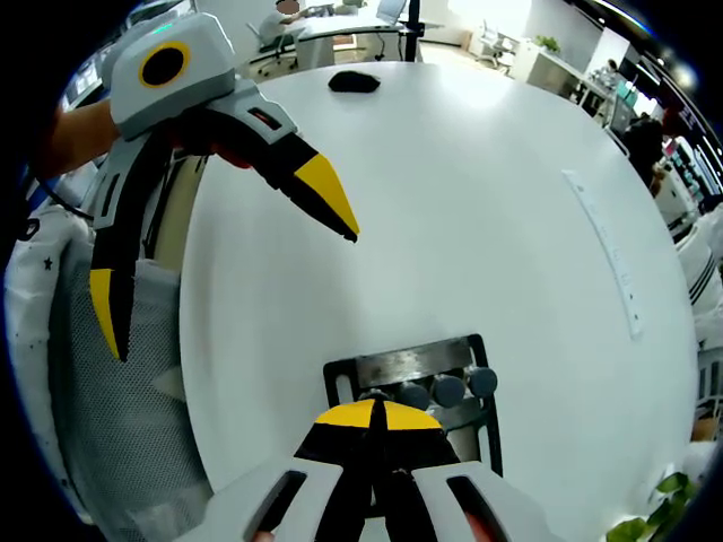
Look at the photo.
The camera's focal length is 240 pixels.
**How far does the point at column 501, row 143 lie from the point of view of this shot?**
29 centimeters

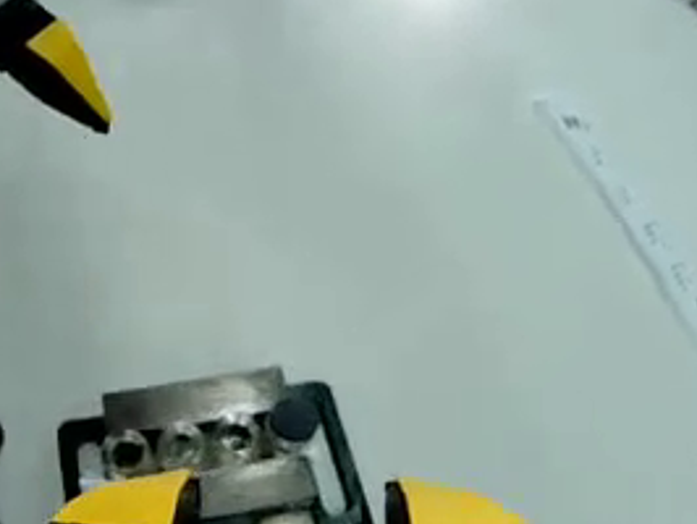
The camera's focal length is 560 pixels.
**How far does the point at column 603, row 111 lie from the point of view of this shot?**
51 centimeters

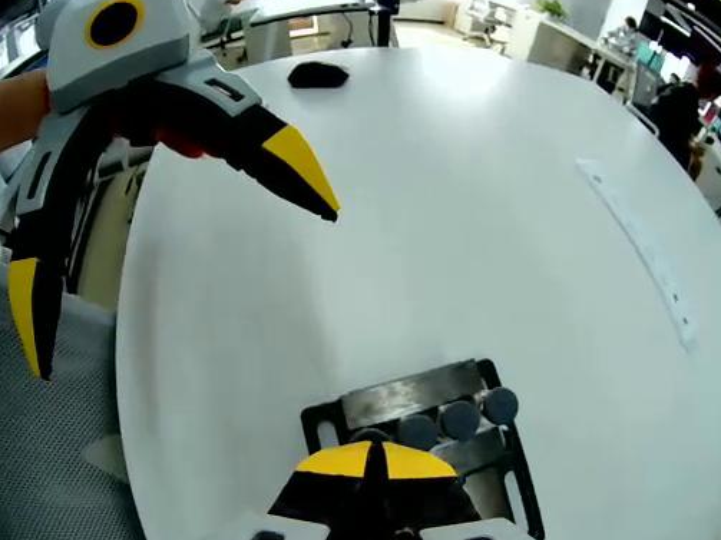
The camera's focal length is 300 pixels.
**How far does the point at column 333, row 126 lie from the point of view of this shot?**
35 centimeters

